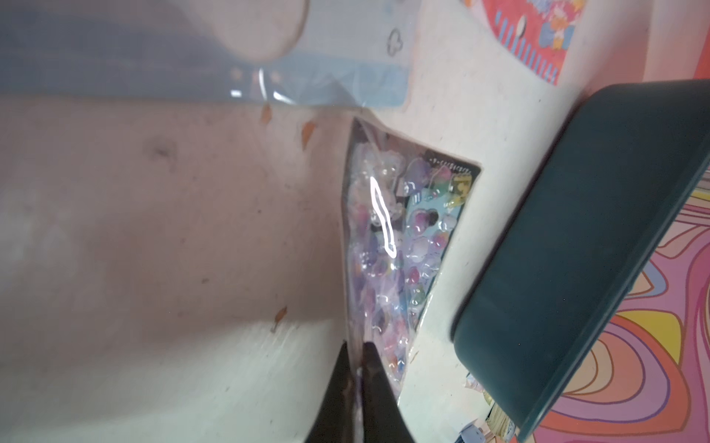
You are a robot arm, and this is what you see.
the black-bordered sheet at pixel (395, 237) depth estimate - 11 centimetres
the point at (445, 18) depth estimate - 8 centimetres
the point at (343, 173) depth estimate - 8 centimetres
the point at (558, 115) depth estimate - 16 centimetres
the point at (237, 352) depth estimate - 9 centimetres
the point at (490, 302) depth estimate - 17 centimetres
